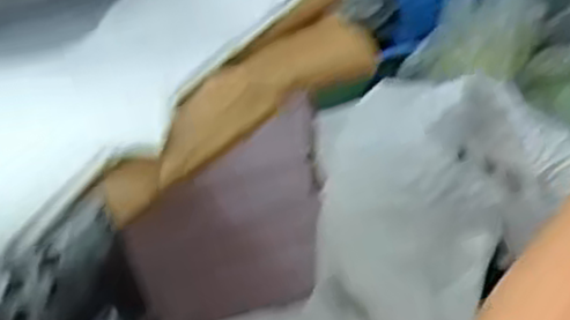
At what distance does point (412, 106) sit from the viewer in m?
1.233

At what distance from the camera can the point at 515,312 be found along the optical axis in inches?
13.47

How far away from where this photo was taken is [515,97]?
1302 millimetres

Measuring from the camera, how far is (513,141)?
1276 millimetres

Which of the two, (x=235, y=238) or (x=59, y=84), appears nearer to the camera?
(x=59, y=84)

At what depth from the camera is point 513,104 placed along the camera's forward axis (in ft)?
4.257

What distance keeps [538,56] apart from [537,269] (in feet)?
4.404

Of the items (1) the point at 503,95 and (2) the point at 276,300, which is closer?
(2) the point at 276,300

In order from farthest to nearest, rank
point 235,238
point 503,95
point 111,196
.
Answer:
point 503,95 > point 235,238 > point 111,196

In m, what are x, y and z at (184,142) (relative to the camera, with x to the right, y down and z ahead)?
(-0.059, -0.010, 0.512)

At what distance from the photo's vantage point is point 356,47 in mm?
607

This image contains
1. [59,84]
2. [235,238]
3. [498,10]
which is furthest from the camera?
[498,10]

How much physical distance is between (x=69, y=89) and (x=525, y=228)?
0.793m

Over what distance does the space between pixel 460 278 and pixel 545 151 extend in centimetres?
25.9

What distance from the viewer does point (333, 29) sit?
612mm

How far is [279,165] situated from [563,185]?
2.452 feet

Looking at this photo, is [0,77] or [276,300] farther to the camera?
[276,300]

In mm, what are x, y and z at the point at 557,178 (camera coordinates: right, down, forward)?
(373, 24, 1250)

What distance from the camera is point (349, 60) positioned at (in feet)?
1.970

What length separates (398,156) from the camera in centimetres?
114.2

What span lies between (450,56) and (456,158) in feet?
1.850

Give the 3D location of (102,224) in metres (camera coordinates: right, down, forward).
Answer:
(-0.082, 0.029, 0.389)

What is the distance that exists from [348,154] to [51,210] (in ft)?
2.222
